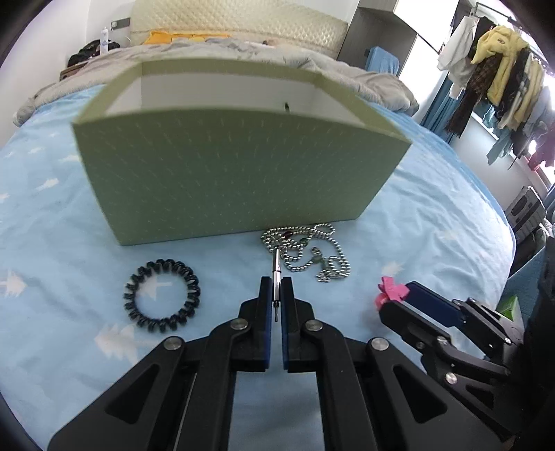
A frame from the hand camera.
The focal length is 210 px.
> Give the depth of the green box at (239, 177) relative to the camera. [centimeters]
12.5cm from the camera.
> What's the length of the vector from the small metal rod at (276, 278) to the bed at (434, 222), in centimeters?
I get 28.9cm.
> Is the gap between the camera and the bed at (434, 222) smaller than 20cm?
no
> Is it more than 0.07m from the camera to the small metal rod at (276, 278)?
yes
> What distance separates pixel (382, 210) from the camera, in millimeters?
About 247mm.
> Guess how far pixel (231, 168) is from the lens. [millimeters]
Close to 117mm.
